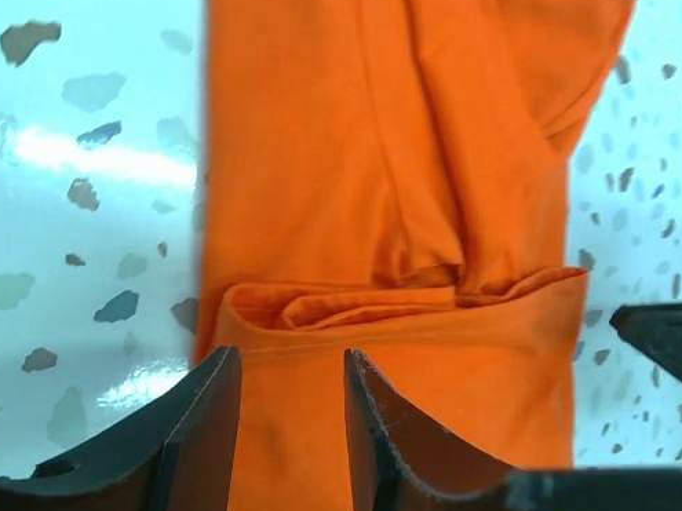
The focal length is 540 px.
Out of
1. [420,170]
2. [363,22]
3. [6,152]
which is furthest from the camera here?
[420,170]

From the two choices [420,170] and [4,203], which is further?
[420,170]

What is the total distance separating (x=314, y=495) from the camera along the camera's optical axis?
0.698ft

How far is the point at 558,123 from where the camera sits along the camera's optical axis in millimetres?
308

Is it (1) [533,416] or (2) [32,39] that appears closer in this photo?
(2) [32,39]

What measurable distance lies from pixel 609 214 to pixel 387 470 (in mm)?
337

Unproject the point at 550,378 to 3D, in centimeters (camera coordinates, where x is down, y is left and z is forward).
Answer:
(6.9, -11.7, 30.3)

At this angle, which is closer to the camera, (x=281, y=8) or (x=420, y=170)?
(x=281, y=8)

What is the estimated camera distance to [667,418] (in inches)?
16.84

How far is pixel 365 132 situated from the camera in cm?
22.7

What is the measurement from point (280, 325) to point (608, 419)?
0.937ft

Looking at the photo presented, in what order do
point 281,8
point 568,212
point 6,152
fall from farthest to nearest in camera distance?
point 568,212 → point 281,8 → point 6,152

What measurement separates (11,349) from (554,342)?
263 millimetres

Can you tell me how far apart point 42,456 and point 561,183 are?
0.952ft

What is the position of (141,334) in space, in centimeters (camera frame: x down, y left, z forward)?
(2.8, 7.1, 18.6)

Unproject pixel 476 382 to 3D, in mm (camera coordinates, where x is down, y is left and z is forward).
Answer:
(63, -67, 269)

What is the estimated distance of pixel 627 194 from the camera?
36.9cm

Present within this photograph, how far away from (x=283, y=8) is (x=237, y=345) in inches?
4.95

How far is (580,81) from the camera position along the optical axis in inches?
12.30

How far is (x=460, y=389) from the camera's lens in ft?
0.865

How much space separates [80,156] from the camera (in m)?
0.171

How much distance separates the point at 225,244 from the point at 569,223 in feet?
0.745

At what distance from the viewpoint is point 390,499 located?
66 millimetres
